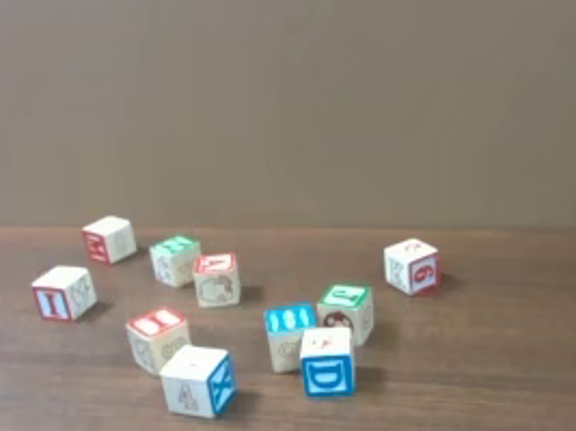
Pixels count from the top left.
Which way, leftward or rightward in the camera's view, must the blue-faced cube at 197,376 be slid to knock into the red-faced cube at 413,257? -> Rightward.
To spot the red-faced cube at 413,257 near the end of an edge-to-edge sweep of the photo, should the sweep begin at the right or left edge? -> Left.
